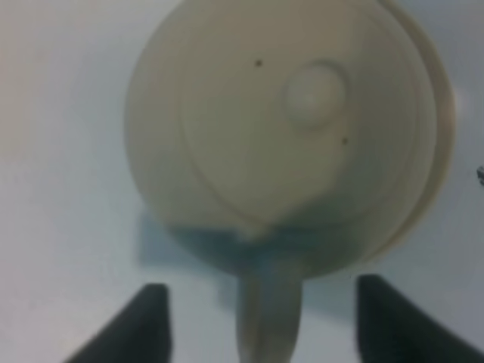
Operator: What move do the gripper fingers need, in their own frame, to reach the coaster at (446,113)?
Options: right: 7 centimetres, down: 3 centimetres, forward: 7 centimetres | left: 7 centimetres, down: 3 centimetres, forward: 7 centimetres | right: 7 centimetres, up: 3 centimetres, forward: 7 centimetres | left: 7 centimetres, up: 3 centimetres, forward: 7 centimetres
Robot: right: 7 centimetres, up: 3 centimetres, forward: 7 centimetres
